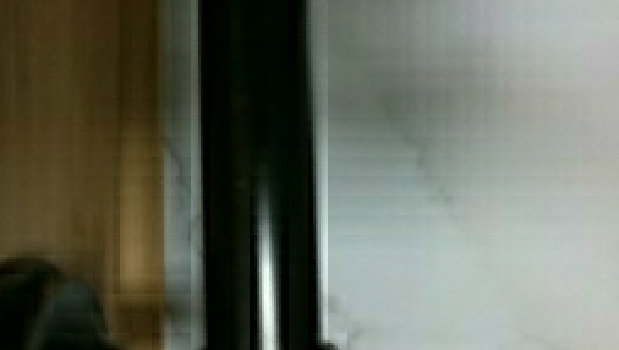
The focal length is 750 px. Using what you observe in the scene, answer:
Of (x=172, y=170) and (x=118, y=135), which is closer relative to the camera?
(x=118, y=135)

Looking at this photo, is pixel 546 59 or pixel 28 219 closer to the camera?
pixel 28 219

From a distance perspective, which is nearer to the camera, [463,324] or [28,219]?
[28,219]

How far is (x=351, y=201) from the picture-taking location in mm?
221

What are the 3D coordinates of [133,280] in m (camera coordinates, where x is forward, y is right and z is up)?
(0.199, -0.047, -0.028)

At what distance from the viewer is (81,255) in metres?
0.169

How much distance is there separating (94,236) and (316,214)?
2.60 inches

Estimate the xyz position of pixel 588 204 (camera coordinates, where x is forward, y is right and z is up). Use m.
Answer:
(0.214, 0.076, -0.008)

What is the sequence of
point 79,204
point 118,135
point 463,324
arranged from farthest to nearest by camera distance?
point 463,324
point 118,135
point 79,204

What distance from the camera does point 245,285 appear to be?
0.426 ft

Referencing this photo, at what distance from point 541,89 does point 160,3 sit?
0.114 metres

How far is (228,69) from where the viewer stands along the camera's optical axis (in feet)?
0.435

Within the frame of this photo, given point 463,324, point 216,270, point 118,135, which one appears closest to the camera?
point 216,270

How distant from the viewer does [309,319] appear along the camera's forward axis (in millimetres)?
133

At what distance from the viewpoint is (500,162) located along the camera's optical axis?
0.713 ft

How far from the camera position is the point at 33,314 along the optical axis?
127 mm

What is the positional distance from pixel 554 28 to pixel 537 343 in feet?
0.287

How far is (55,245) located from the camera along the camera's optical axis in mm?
156

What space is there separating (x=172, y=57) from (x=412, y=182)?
0.080 metres

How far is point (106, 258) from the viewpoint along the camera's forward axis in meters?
0.184

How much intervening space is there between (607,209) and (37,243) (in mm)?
150

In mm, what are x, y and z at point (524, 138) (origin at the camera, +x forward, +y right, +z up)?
(217, 60, 10)
